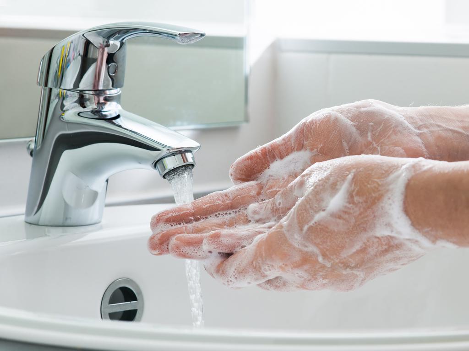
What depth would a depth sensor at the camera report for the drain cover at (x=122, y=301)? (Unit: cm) about 62.0 centimetres
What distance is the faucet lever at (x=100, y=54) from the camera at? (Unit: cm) about 57.3 centimetres
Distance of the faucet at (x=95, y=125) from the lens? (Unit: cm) about 59.0 centimetres
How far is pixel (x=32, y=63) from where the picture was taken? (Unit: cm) about 68.0 centimetres
